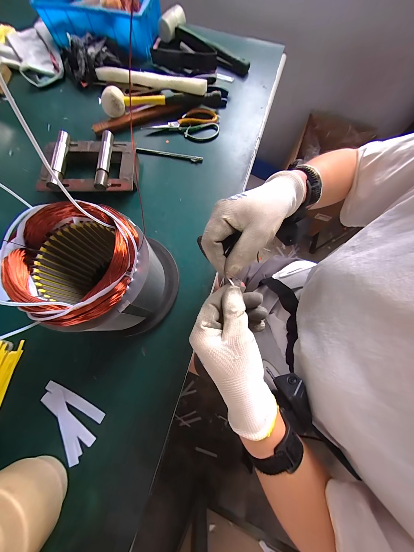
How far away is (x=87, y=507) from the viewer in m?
0.272

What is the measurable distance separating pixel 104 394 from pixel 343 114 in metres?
1.370

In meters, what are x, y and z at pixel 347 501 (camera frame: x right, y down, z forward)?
(0.144, 0.232, 0.192)

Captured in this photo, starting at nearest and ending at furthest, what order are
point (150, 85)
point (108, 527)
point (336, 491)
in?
point (336, 491), point (108, 527), point (150, 85)

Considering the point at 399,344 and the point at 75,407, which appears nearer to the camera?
the point at 399,344

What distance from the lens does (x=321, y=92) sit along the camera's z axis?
34.98 inches

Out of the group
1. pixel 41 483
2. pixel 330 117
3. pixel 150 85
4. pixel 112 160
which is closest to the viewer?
pixel 41 483

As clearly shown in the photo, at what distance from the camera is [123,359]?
0.327m

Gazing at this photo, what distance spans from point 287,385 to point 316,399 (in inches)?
1.35

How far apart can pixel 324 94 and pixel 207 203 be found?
40.31 inches

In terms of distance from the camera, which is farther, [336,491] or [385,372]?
[336,491]

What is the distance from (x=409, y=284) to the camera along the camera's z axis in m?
0.167

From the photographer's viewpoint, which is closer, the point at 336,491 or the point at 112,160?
the point at 336,491

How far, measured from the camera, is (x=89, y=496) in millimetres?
276

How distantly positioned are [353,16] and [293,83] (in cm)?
25.7

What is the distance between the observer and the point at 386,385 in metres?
0.161

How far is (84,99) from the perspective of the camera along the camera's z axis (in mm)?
516

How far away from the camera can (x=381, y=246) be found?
8.11 inches

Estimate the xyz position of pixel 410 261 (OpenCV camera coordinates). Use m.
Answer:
(0.190, -0.014, 0.175)

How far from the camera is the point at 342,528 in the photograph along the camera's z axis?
0.597ft

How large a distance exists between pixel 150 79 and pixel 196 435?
141.4 centimetres

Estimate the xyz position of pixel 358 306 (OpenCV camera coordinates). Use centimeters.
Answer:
(16.4, 3.3, 20.2)

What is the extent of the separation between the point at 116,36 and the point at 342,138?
1099mm
